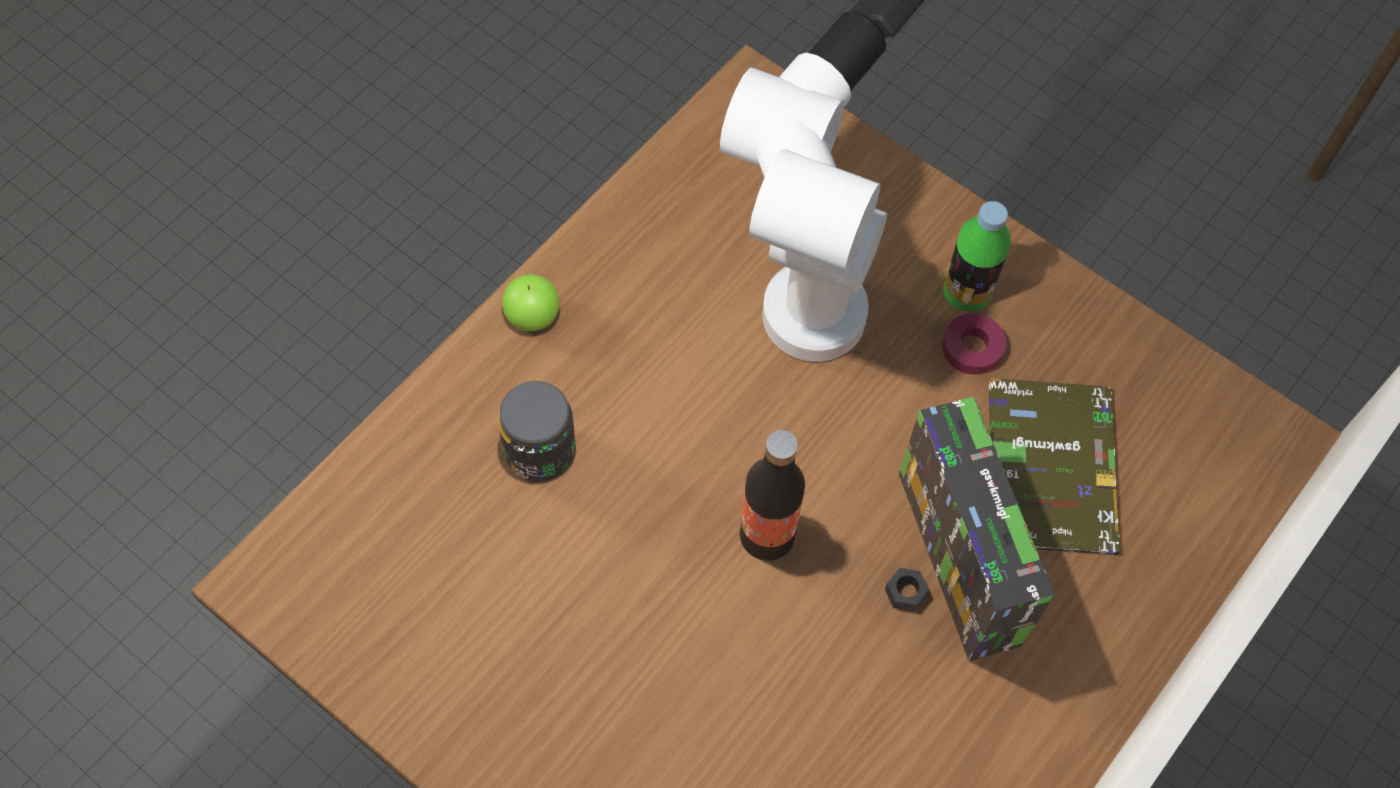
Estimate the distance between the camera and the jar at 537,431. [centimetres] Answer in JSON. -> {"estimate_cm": 171}
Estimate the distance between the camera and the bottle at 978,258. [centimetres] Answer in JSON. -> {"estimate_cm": 180}
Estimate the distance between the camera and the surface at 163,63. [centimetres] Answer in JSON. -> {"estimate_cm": 317}
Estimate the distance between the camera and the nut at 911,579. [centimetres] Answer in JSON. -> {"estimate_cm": 174}
